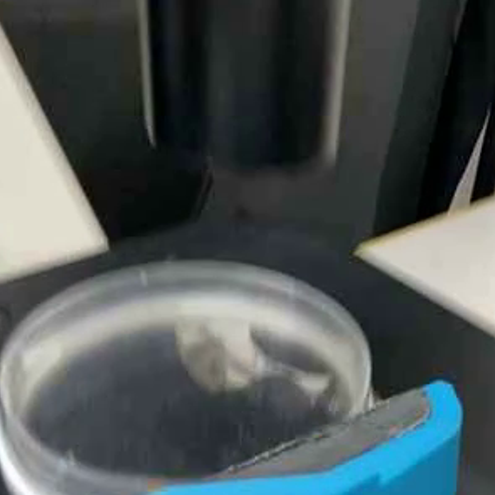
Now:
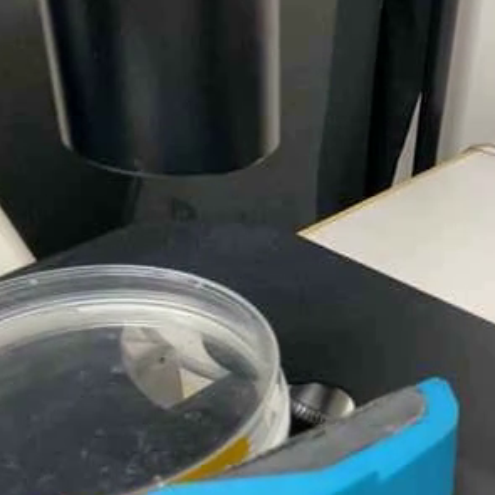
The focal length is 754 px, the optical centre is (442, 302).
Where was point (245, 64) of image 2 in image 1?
[308, 76]
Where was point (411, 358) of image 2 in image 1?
[440, 368]
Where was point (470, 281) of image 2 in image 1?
out of view
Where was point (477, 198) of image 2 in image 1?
out of view
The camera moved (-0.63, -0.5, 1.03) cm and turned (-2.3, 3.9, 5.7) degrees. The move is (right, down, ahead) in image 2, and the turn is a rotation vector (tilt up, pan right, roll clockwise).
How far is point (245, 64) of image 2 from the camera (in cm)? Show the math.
Match in image 1: (308, 76)
Lens distortion: small
With the camera's turn undone = (308, 76) rotated by (2.3, -3.9, -5.7) degrees = (228, 56)
Parallax in x = 228 − 245 = -17 px
Pixels from centre = 228 − 442 = -214 px
Depth = (focal length × move right − pixels from centre × move ahead) / parallax = (754 × (-0.63) − (-214) × 1.03) / (-17) = (-475.02 − (-220.42)) / (-17) = -254.6 / (-17) = 15.0 cm
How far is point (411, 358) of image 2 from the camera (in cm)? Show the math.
Match in image 1: (440, 368)
Lens distortion: small
With the camera's turn undone = (440, 368) rotated by (2.3, -3.9, -5.7) degrees = (394, 340)
Parallax in y = 340 − 358 = -18 px
Pixels from centre = 340 − 302 = 38 px
Depth = (focal length × move down − pixels from centre × move ahead) / parallax = (754 × (-0.5) − 38 × 1.03) / (-18) = (-377 − 39.14) / (-18) = -416.14 / (-18) = 23.1 cm
